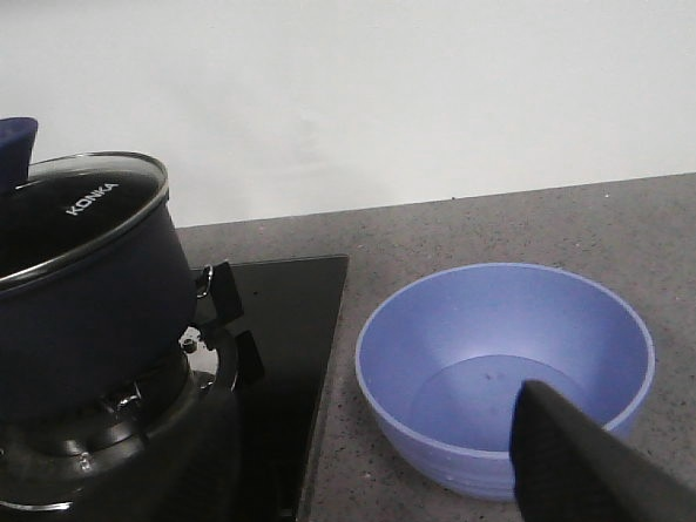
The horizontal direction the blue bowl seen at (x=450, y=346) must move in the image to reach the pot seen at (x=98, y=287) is left.
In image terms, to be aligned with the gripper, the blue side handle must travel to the right.
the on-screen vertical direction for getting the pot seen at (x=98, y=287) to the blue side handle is up
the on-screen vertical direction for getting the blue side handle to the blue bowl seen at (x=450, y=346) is down
